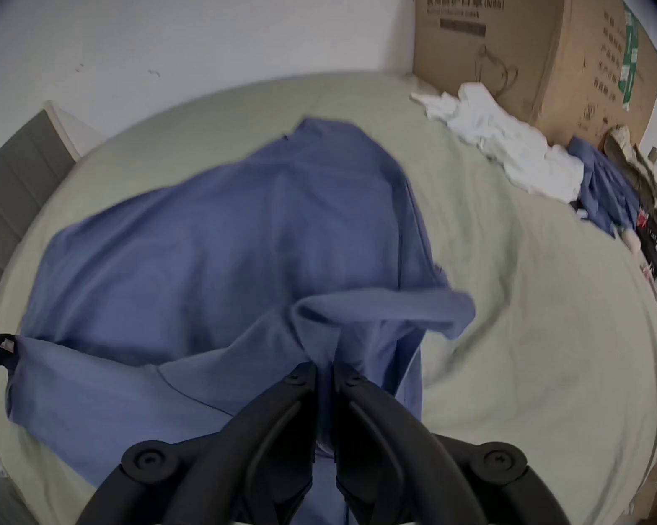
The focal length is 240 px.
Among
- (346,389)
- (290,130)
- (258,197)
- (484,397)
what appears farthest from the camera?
(290,130)

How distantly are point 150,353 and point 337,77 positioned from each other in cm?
77.9

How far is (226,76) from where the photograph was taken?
0.62 meters

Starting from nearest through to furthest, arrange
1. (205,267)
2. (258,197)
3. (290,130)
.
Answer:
1. (205,267)
2. (258,197)
3. (290,130)

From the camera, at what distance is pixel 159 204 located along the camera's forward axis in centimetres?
23.4

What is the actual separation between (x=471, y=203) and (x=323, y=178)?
16.1 cm

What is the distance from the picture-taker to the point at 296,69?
64.4 centimetres

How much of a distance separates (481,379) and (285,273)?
16.6 cm

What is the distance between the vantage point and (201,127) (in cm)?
41.3

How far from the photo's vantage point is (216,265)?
0.19 meters

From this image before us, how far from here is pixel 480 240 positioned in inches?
7.72

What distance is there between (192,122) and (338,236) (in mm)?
518

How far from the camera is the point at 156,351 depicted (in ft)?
0.51

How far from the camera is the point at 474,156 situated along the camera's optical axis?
0.28 metres

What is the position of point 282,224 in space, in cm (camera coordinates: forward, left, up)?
(20.9, 4.1, 3.4)

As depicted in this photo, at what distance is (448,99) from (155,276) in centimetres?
58.4

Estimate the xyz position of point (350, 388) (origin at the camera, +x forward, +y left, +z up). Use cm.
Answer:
(8.1, -0.8, -4.7)

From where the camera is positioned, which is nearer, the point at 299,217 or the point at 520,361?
the point at 520,361

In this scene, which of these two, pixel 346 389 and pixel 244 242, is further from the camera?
pixel 244 242

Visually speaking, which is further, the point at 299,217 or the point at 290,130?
the point at 290,130

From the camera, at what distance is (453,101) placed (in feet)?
1.22

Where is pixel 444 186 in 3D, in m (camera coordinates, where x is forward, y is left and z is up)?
(0.243, -0.132, 0.087)

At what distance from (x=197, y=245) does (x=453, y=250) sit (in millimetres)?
234
